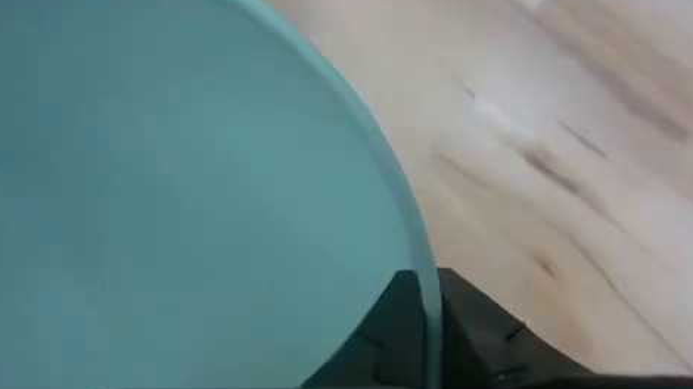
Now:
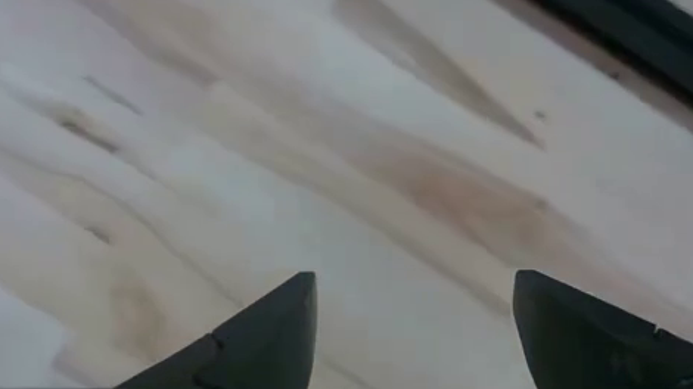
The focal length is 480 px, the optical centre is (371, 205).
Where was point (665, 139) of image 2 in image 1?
out of view
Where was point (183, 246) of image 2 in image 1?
[626, 289]
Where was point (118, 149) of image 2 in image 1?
[578, 189]
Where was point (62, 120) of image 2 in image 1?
[527, 154]
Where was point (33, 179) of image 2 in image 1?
[488, 203]
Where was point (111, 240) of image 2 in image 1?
[553, 271]
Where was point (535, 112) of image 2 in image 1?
out of view
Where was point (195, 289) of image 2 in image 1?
[629, 331]
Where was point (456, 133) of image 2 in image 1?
out of view
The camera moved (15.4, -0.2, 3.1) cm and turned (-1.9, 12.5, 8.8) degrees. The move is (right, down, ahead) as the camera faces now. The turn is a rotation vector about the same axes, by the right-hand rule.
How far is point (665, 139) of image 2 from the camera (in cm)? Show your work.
Match in image 1: out of view, so can't triangulate
Depth: about 20.1 cm
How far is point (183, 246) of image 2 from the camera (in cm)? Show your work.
Match in image 1: (626, 289)
Lens distortion: small
With the camera's turn undone = (626, 289) rotated by (1.9, -12.5, -8.8) degrees = (511, 237)
Shift in x = 511 - 183 = 328 px
Pixels from centre = 511 - 371 = 140 px
Depth = (focal length * move right - pixels from centre * move ahead) / shift = (480 * 15.4 - 140 * 3.1) / 328 = (7392 - 434) / 328 = 6958 / 328 = 21.2 cm
